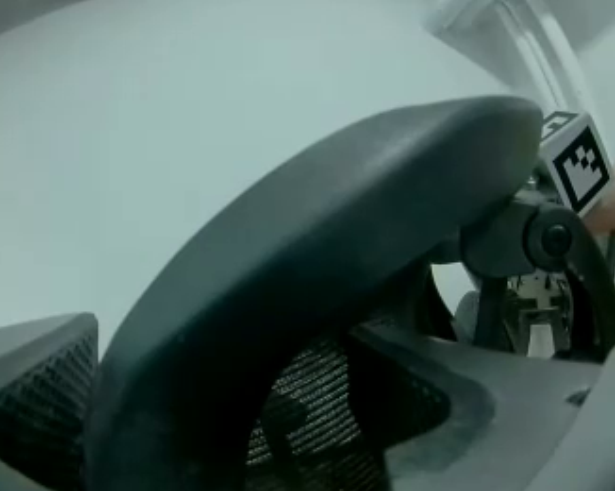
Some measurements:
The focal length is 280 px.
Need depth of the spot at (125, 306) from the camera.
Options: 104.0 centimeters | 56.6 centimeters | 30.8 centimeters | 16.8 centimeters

104.0 centimeters

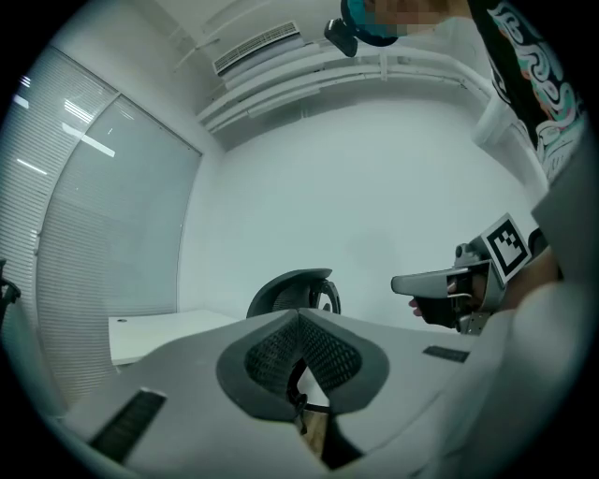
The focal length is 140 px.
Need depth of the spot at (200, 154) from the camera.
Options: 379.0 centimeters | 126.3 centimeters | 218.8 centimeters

126.3 centimeters

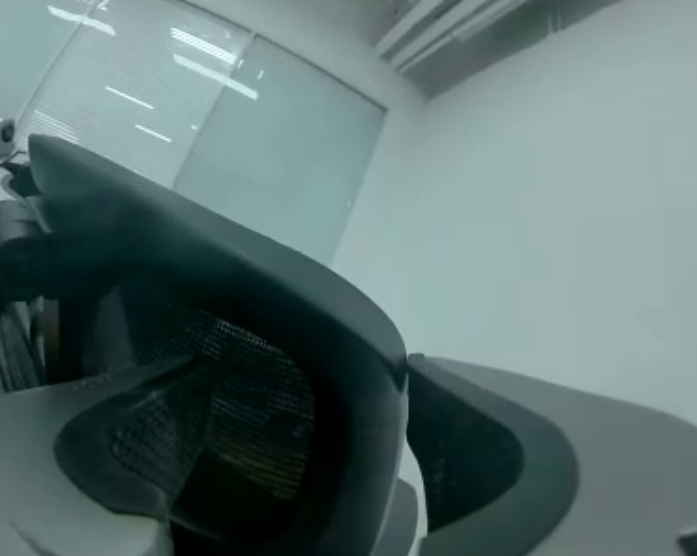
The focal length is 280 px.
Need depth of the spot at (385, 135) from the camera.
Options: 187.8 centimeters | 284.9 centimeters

187.8 centimeters

